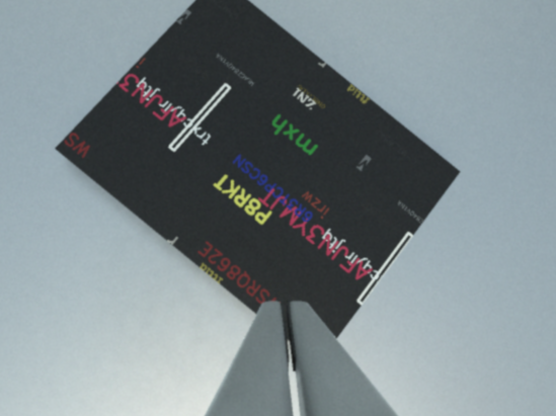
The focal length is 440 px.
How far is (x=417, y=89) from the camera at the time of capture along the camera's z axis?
367 millimetres

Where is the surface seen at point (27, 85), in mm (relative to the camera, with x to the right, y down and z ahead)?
(-189, -93, 330)

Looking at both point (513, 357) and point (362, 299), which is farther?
point (513, 357)

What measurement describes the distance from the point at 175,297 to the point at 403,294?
0.172 meters

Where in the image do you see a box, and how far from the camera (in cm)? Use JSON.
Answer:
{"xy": [260, 161], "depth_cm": 32.0}

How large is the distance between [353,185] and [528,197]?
0.153 meters

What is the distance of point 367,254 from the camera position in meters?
0.320

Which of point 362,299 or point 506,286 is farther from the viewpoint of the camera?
point 506,286

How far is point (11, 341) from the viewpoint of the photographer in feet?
1.003

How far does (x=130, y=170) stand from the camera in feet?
1.011

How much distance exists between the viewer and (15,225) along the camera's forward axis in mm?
316

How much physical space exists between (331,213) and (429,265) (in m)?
0.094

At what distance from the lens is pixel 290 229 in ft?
1.037

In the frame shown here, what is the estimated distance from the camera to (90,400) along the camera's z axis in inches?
12.08

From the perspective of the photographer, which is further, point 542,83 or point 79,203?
point 542,83

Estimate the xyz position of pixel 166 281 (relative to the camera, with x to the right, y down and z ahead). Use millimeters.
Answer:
(-82, 54, 323)

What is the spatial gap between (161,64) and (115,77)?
4.4 centimetres

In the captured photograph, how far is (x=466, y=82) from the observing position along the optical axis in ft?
1.224
